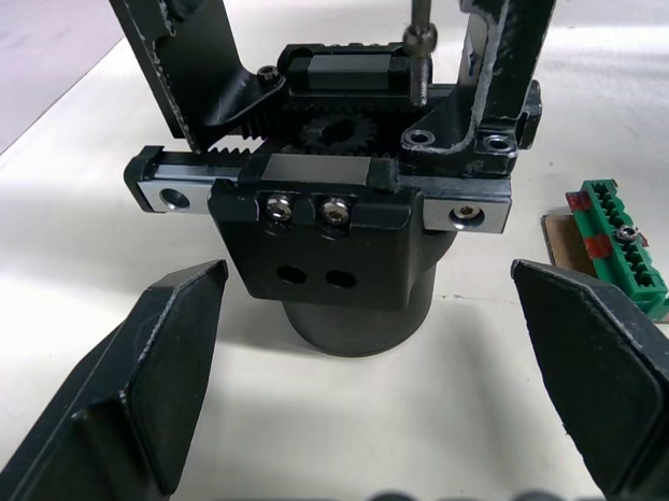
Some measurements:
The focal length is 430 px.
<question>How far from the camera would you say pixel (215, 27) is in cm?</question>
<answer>approx. 8.3 centimetres</answer>
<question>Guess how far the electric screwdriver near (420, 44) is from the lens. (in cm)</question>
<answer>approx. 6.8 centimetres</answer>
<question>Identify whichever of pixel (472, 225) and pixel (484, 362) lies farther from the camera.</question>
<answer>pixel (484, 362)</answer>
